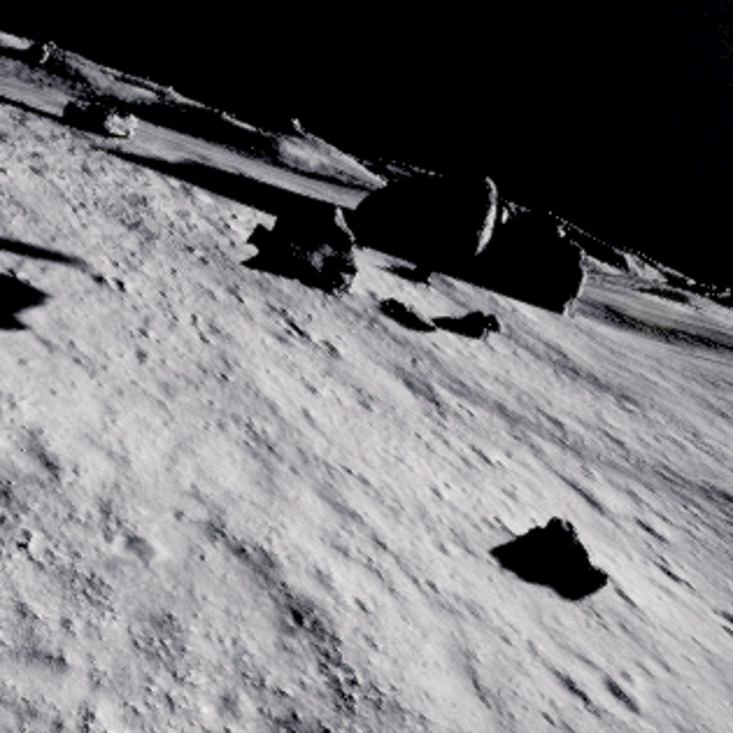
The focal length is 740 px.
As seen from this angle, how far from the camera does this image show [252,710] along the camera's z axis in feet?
27.4

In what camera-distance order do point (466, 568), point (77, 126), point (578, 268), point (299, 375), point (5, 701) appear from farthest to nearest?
point (578, 268) > point (77, 126) > point (299, 375) > point (466, 568) > point (5, 701)

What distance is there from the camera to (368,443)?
17.2m

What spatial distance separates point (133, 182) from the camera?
30885 millimetres

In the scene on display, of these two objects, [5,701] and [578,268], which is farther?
[578,268]

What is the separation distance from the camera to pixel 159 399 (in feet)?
48.4

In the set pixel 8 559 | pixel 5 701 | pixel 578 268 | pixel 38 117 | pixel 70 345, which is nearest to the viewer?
pixel 5 701

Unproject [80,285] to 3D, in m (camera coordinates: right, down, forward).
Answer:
(-6.22, -1.76, 18.65)

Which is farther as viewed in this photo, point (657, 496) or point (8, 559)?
point (657, 496)

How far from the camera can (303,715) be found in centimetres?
856

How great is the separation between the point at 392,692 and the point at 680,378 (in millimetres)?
49527

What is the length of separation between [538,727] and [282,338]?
45.4 ft

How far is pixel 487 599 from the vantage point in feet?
41.9

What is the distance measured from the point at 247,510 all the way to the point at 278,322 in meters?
11.3

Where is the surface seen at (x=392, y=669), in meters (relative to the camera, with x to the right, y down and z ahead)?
(0.39, 4.10, 9.95)

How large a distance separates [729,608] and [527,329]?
3001 centimetres

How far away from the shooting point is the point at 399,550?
13125mm

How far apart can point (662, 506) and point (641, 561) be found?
6.11m

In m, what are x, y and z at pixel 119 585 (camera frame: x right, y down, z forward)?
(-2.81, 2.63, 9.46)

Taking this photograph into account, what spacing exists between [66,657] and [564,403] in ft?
86.0

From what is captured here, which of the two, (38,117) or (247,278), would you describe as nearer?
(247,278)

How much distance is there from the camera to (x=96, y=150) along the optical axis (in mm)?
34078

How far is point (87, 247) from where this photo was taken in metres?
21.5
